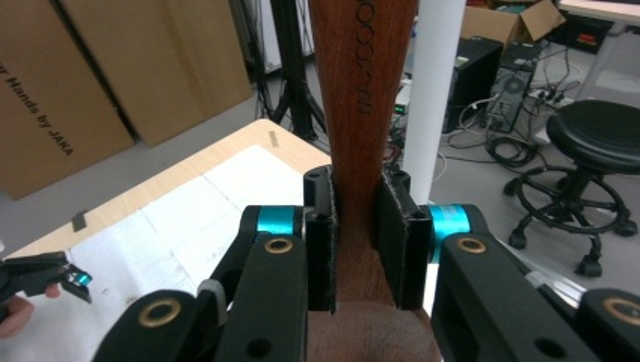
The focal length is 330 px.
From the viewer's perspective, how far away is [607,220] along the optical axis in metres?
1.197

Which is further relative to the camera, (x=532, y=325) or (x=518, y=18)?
(x=518, y=18)

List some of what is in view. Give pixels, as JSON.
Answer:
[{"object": "pole", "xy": [438, 91]}]

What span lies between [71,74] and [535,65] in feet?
6.980

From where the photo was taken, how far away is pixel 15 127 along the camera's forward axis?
4.907 ft

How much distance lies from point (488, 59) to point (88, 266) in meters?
1.688

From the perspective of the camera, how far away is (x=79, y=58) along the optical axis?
1536 mm

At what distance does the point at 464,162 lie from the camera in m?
1.532

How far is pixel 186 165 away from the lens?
703 millimetres

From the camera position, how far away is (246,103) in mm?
2133

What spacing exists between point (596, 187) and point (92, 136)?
2.363 m

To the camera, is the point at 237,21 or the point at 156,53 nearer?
the point at 156,53

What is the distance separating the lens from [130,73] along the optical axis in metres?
1.627

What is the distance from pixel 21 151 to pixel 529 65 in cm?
237.1

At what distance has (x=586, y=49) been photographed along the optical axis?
2.334m

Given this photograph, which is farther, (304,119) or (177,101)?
(177,101)

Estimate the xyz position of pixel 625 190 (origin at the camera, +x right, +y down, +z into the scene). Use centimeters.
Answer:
(125.9, 4.3, 134.1)

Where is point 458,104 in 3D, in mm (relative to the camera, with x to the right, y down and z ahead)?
(662, -363, 1566)
